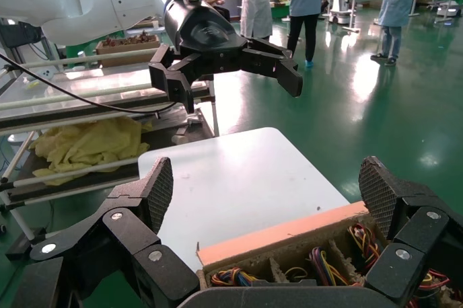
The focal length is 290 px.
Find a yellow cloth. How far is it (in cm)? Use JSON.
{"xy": [87, 142], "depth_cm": 152.0}
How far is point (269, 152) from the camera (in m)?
1.120
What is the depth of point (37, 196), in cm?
147.9
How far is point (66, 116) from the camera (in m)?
1.334
